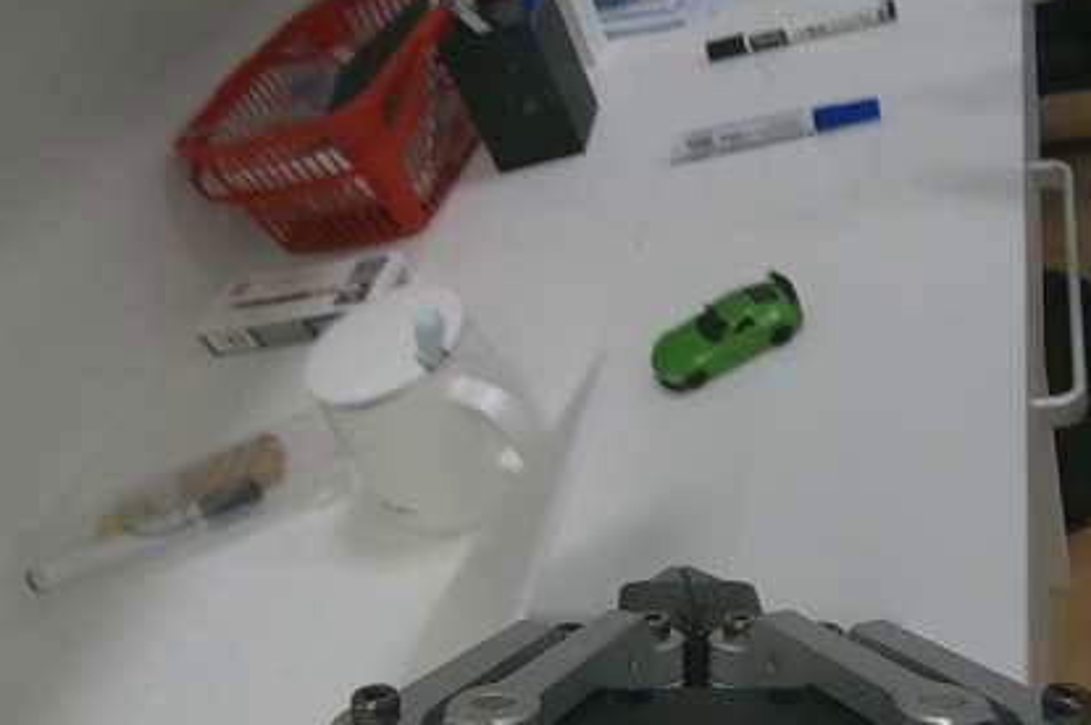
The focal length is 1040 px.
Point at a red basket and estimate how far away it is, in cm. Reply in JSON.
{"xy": [356, 174], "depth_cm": 70.1}
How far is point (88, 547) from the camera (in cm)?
58.9
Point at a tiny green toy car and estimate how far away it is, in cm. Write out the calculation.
Position in the image: (753, 319)
Endpoints: (652, 370), (798, 297)
Apparent span = √((798 − 652)² + (370 − 297)²) = 163 px
Physical span ≈ 8.3 cm
Distance from the camera = focal length × physical span / apparent span = 1040 × 8.3 / 163 = 53.0 cm
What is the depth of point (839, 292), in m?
0.550
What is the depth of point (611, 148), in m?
0.758
